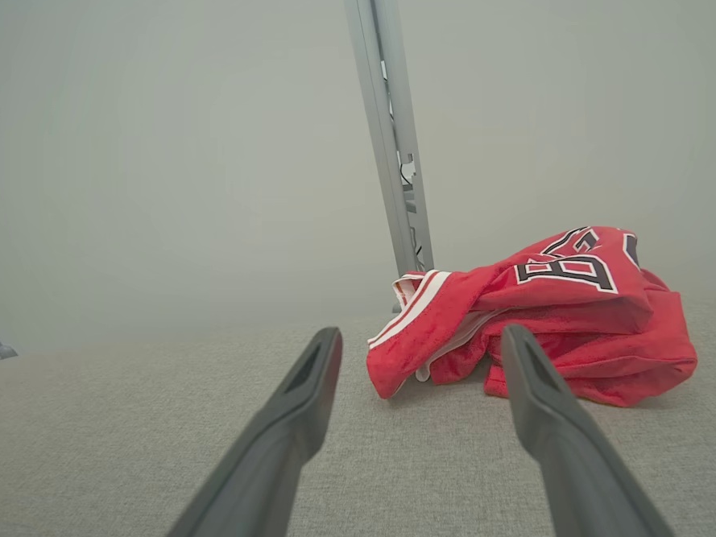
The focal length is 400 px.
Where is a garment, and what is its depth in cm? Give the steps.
Location: (554, 319)
Opposite edges: (402, 309), (684, 319)
Span in the image = sqrt((684 - 402)**2 + (319 - 309)**2) = 282 px
Real span ~ 18.6 cm
Depth = focal length * real span / span in the image = 400 * 18.6 / 282 = 26.4 cm
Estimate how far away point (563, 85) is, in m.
0.59
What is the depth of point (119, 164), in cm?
68.4
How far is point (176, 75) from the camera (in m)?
0.62
